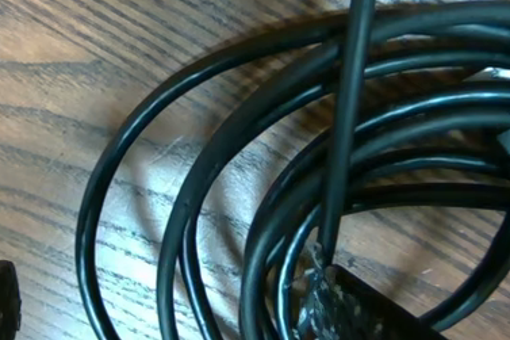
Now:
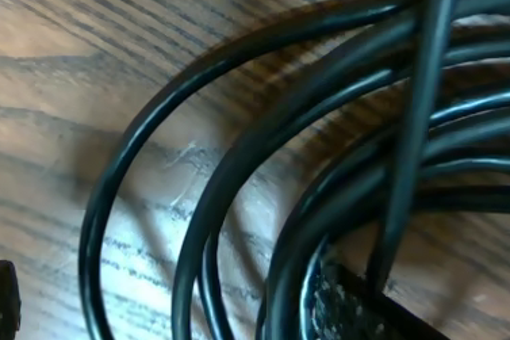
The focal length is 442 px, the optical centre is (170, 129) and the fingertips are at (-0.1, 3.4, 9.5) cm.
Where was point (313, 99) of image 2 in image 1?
[271, 106]
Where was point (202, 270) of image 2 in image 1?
[183, 253]
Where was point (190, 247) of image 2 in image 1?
[171, 234]
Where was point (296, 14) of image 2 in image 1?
[268, 29]
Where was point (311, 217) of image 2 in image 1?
[275, 210]
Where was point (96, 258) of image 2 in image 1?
[91, 245]
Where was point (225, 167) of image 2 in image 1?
[200, 163]
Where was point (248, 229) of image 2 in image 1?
[228, 213]
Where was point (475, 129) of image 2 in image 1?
[409, 130]
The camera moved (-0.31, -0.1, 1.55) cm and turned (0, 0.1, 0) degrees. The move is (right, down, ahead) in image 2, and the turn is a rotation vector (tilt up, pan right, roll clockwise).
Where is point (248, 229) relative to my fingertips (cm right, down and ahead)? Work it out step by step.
Match in image 1: (228, 213)
Lens distortion: small
Corrected for the turn = (228, 213) rotated by (0, -0.1, 0) degrees = (227, 213)
Shift in x = 227 - 248 = -21 px
Pixels from centre = 227 - 170 = 57 px
Depth = (focal length * move right - pixels from centre * move ahead) / shift = (442 * (-0.31) - 57 * 1.55) / (-21) = (-137.02 - 88.35) / (-21) = -225.37 / (-21) = 10.7 cm
Right of the camera = (x - centre x) * depth / focal length = (248 - 170) * 10.7 / 442 = 1.9 cm
Down from the camera = (y - centre y) * depth / focal length = (229 - 129) * 10.7 / 442 = 2.4 cm
From the fingertips = (right, down, depth) - fingertips = (1.9, 2.4, 10.7) - (-0.1, 3.4, 9.5) = (2.0, -1.0, 1.2) cm
Between the fingers? maybe
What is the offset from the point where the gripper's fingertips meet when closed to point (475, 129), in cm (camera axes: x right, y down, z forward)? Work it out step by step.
Match in image 1: (409, 130)
Lens distortion: small
Corrected for the turn = (409, 130) rotated by (0, -0.1, 0) degrees = (408, 130)
Shift in x = 408 - 475 = -67 px
Pixels from centre = 408 - 170 = 238 px
Depth = (focal length * move right - pixels from centre * move ahead) / shift = (442 * (-0.31) - 238 * 1.55) / (-67) = (-137.02 - 368.9) / (-67) = -505.92 / (-67) = 7.6 cm
Right of the camera = (x - centre x) * depth / focal length = (475 - 170) * 7.6 / 442 = 5.2 cm
Down from the camera = (y - centre y) * depth / focal length = (129 - 129) * 7.6 / 442 = 0.0 cm
From the fingertips = (right, down, depth) - fingertips = (5.2, 0.0, 7.6) - (-0.1, 3.4, 9.5) = (5.3, -3.4, -1.9) cm
Between the fingers? no
